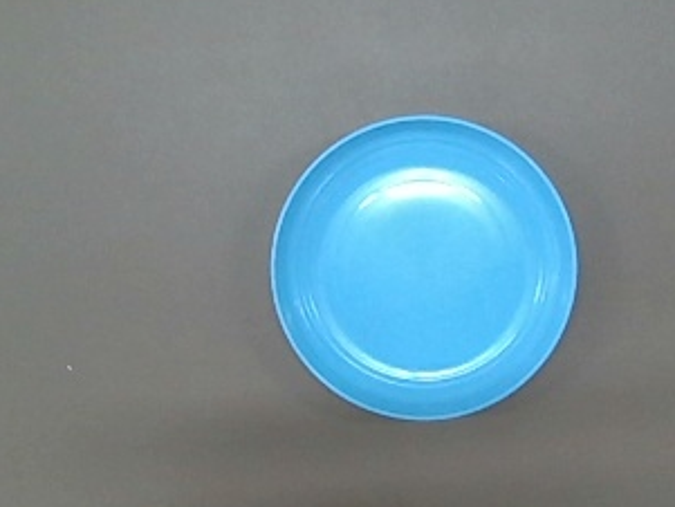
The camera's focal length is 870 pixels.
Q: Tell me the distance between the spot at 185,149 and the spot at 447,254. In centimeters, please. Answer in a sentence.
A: Going straight from the spot at 185,149 to the spot at 447,254 covers 18.8 centimeters.
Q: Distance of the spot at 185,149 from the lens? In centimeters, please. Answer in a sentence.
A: Seen from the camera, the spot at 185,149 lies at a depth of 59.2 centimeters.
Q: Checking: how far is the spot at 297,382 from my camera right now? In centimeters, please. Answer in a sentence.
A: The z-distance from the camera to the spot at 297,382 is 59.5 centimeters.
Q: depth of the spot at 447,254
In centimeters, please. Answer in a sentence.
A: Relative to the camera, the spot at 447,254 sits at a depth of 57.5 centimeters.
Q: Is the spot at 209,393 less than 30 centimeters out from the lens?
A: no
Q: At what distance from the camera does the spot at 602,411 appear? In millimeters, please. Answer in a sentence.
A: Looking through the camera, the spot at 602,411 is about 580 millimeters away.
